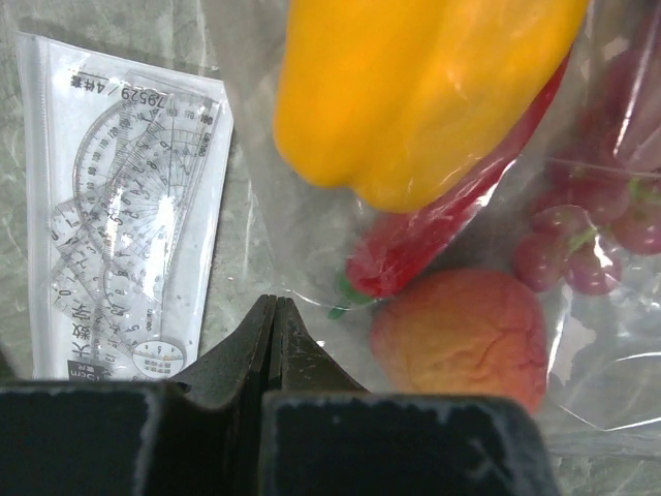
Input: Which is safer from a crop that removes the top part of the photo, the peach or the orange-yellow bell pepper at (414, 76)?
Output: The peach
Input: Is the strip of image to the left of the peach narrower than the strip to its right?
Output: No
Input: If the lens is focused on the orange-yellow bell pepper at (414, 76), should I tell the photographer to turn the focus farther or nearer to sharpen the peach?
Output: Farther
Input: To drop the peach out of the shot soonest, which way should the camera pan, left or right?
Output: Left
